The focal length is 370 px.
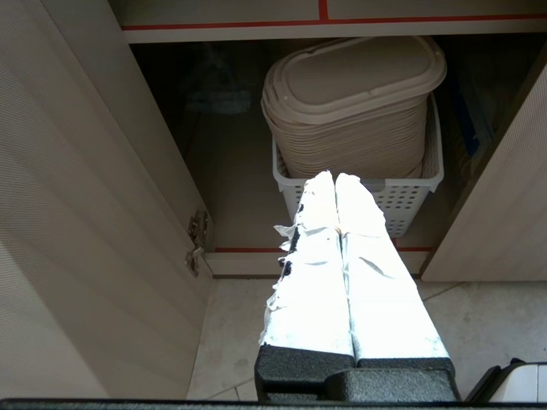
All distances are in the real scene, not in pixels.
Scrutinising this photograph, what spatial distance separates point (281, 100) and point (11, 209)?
31.9 centimetres

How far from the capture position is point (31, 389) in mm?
311

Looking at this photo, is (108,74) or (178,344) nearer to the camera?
(108,74)

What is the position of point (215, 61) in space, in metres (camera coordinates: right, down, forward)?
(-0.146, -0.368, 0.958)

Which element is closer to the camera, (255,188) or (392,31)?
(392,31)

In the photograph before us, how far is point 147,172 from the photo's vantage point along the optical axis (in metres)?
0.473

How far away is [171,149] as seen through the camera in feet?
1.793

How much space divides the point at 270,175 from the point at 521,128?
1.787 feet

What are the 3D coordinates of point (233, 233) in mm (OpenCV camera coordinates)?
(-79, 58, 749)

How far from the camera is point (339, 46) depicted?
505 millimetres

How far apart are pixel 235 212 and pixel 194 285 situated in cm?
19.7

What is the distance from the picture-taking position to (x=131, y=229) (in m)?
0.440

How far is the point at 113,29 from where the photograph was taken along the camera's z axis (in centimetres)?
40.6

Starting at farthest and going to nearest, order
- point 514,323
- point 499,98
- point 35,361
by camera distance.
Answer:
point 514,323 > point 499,98 > point 35,361

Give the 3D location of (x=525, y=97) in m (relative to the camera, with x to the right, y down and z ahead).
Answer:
(0.225, -0.096, 0.309)

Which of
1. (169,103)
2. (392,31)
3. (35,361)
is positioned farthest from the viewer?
(169,103)

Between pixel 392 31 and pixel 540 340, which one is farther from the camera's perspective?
pixel 540 340

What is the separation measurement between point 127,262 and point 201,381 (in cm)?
35.4

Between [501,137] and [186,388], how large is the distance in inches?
23.20

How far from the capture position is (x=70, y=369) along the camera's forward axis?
1.149ft

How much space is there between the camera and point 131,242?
0.441 meters

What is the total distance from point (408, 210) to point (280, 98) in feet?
0.972

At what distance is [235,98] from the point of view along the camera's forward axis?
949mm
